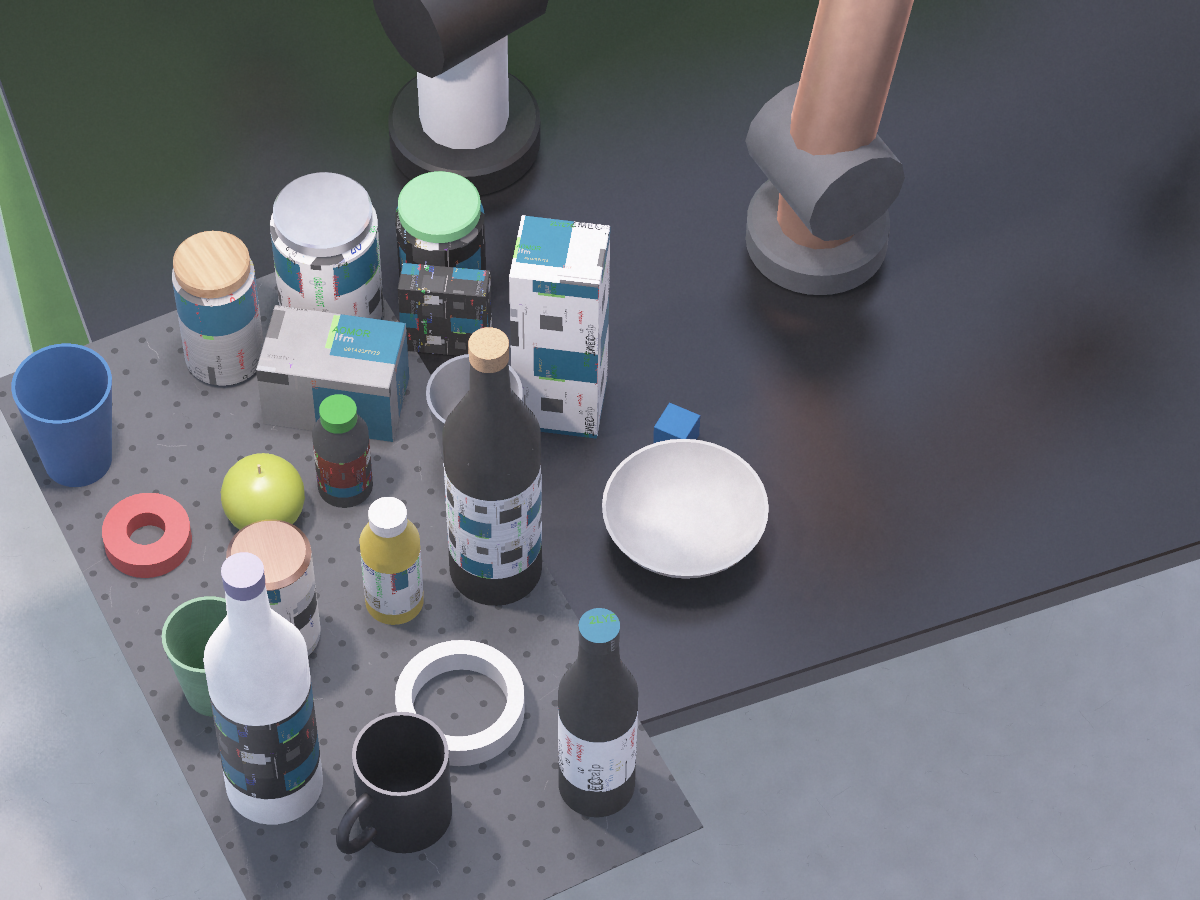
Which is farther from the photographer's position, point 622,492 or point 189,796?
point 189,796

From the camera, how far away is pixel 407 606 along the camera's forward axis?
253.8 cm

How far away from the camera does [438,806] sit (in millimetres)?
2400

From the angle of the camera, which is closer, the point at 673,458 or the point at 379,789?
the point at 379,789

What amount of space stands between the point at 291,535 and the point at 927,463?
555mm

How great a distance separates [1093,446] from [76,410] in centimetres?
85.5

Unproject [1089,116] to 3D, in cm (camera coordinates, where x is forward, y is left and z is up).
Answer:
(288.1, -44.7, 30.4)

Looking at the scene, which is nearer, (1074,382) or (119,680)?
(1074,382)

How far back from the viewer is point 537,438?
2430 millimetres

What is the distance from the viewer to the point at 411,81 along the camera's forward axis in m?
2.852

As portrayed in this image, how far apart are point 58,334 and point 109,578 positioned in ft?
3.043

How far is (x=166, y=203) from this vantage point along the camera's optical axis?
9.224 feet

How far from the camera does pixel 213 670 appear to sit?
2300 mm

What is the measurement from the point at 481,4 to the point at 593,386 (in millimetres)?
340

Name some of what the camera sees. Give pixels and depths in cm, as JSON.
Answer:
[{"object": "bowl", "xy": [685, 508], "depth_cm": 262.0}, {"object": "block", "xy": [676, 424], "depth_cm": 263.9}]

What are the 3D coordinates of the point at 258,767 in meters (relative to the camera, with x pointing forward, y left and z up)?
(2.375, 0.257, -0.239)

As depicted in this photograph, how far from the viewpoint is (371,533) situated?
8.124 ft

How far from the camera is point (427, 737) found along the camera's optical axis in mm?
2417
